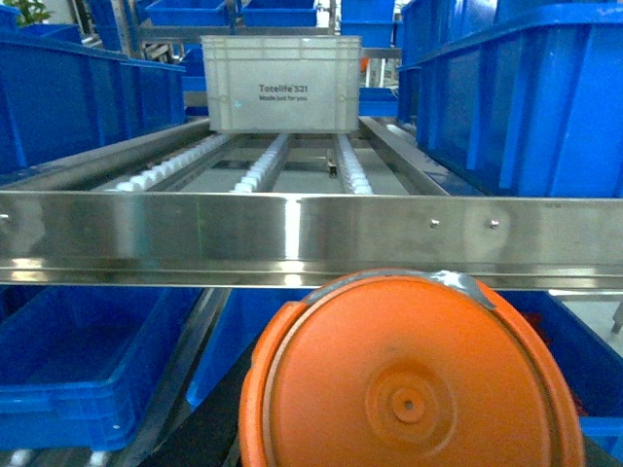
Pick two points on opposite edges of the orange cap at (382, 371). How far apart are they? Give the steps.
True size: about 5.1 cm
Endpoints: (249, 371), (559, 371)
Apparent size = 559 - 249 = 310 px
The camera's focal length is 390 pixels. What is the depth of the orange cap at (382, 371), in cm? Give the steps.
Distance = focal length * true size / apparent size = 390 * 5.1 / 310 = 6.4 cm
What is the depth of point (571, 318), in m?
0.881
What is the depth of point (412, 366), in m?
0.065
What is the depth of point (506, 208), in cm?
35.5
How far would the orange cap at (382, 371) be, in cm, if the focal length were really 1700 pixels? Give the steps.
Distance = focal length * true size / apparent size = 1700 * 5.1 / 310 = 28.0 cm
